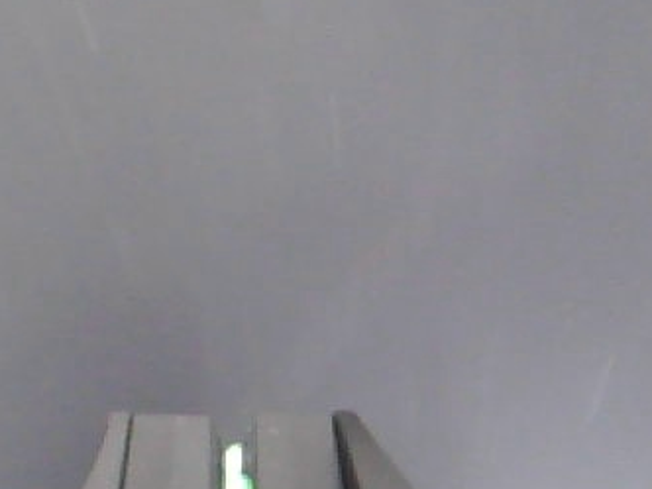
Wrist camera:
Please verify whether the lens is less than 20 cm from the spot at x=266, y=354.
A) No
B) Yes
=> A
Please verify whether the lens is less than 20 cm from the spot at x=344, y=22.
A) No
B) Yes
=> A
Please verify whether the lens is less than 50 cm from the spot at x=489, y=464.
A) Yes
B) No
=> A
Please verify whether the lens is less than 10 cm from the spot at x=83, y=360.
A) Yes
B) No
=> B
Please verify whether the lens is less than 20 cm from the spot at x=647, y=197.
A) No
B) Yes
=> A
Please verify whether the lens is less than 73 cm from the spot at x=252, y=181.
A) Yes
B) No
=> A
